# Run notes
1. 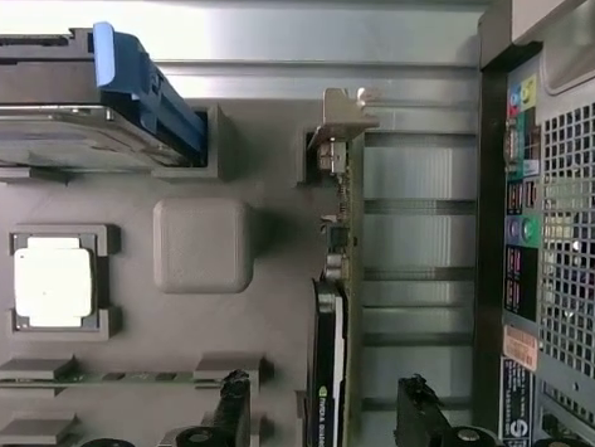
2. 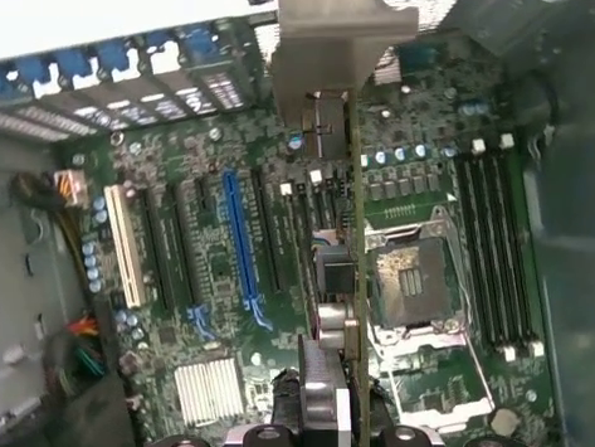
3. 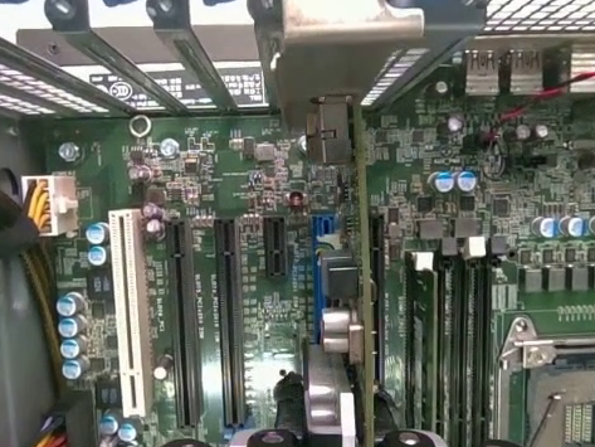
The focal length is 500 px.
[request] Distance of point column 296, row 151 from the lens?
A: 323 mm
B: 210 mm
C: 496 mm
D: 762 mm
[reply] B
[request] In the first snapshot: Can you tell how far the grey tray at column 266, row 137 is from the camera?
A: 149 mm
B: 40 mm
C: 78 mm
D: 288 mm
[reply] D
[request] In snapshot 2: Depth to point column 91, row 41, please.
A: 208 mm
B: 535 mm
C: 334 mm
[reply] A
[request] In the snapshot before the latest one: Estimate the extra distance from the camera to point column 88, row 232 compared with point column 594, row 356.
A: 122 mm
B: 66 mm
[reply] B
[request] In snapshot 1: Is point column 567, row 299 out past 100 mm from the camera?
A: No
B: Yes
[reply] B
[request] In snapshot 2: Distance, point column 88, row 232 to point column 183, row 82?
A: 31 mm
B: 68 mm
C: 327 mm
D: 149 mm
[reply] D
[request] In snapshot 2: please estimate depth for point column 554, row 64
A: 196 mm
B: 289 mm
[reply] B
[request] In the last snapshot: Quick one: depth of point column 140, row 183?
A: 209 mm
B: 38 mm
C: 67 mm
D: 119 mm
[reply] A
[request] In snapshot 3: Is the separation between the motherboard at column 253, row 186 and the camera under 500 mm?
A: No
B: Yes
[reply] B
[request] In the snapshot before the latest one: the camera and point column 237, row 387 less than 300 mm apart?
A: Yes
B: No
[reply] B
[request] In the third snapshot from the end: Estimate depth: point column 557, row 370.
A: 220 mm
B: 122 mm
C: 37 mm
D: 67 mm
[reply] A
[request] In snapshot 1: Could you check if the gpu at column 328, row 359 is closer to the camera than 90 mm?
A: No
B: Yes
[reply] A
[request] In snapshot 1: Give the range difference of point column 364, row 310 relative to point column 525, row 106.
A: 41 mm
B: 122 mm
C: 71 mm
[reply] A
